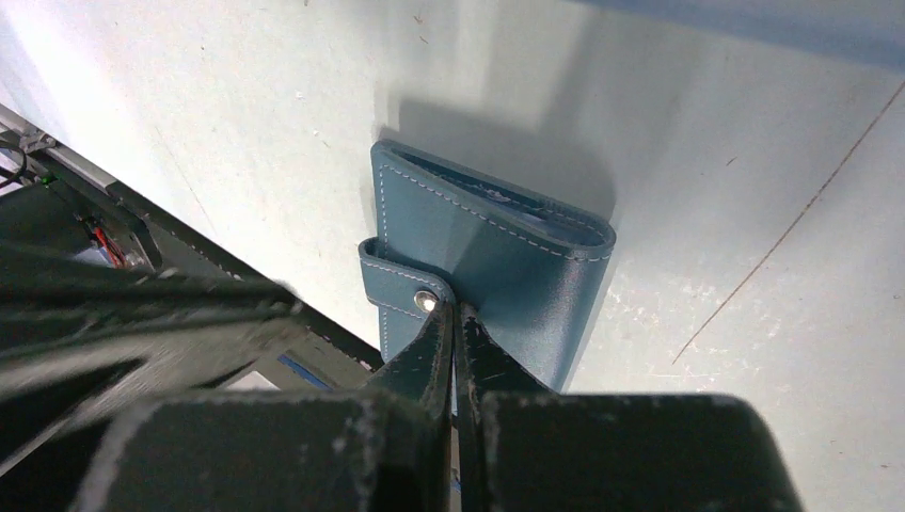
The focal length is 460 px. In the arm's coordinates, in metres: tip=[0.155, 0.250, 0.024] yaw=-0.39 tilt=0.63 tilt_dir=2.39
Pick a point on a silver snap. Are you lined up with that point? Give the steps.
Silver snap: at (425, 299)
Where the gripper would land if lowered vertically: (478, 285)
Gap right in the image ≈ -0.009 m
Gap up in the image ≈ 0.002 m
Image right, in the arm's axes = (cos(yaw), sin(yaw)) = (cos(-0.39), sin(-0.39)) = (0.925, -0.380)
Image up, in the arm's axes = (-sin(yaw), cos(yaw)) = (0.380, 0.925)
Move = gap right × image right + gap up × image up = -0.009 × (0.925, -0.380) + 0.002 × (0.380, 0.925) = (-0.008, 0.005) m
New position = tip + move = (0.155, 0.250) + (-0.008, 0.005) = (0.147, 0.255) m
Length of the move = √((-0.008)² + 0.005²) = 0.009 m
Lined up (within 0.02 m)? 0.009 < 0.02, so yes
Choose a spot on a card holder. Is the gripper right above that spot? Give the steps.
Card holder: at (481, 244)
Where the gripper would land if lowered vertically: (478, 285)
Gap right in the image ≈ 0.009 m
Gap up in the image ≈ 0.030 m
Image right, in the arm's axes = (cos(yaw), sin(yaw)) = (cos(-0.39), sin(-0.39)) = (0.925, -0.380)
Image up, in the arm's axes = (-sin(yaw), cos(yaw)) = (0.380, 0.925)
Move = gap right × image right + gap up × image up = 0.009 × (0.925, -0.380) + 0.030 × (0.380, 0.925) = (0.020, 0.024) m
New position = tip + move = (0.155, 0.250) + (0.020, 0.024) = (0.175, 0.274) m
Length of the move = √(0.020² + 0.024²) = 0.031 m
Lined up (within 0.02 m)? 0.031 ≥ 0.02, so no
